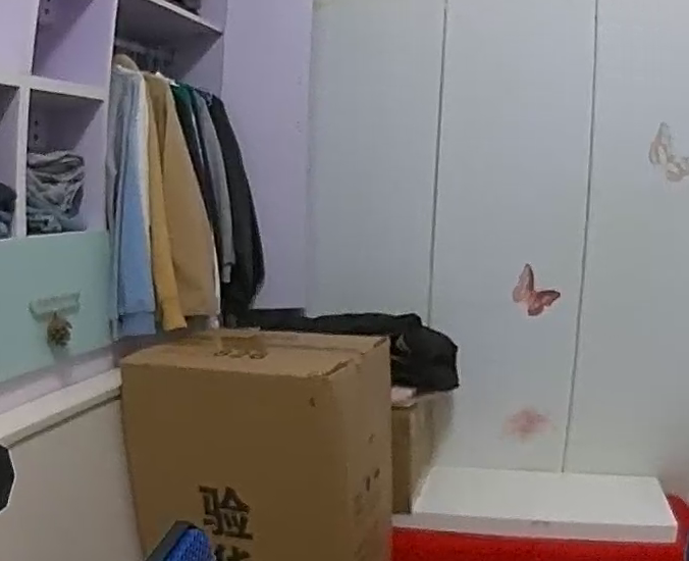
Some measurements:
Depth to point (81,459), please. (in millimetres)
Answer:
1051 mm
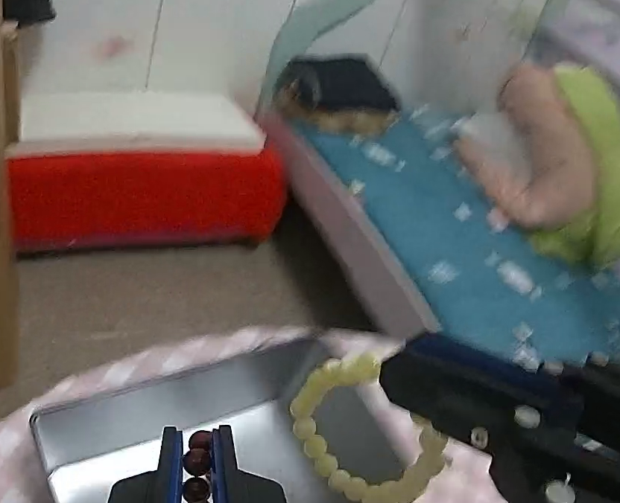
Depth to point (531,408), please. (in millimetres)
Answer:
107 mm
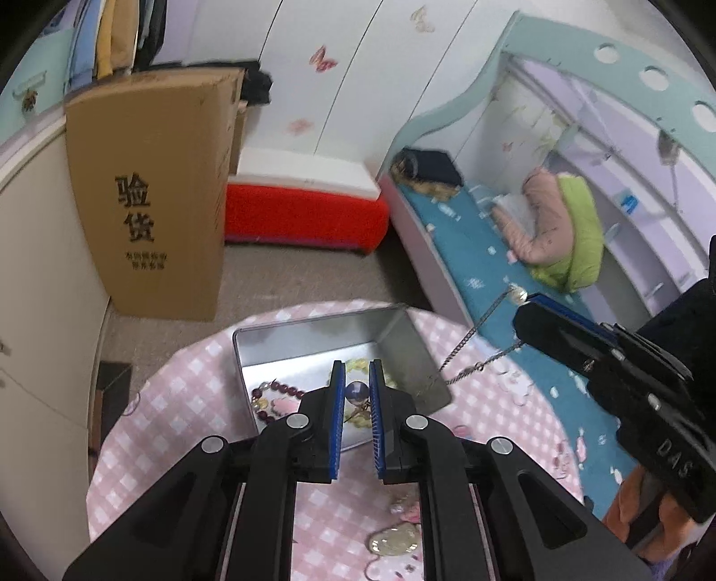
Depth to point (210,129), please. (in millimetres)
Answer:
458 mm
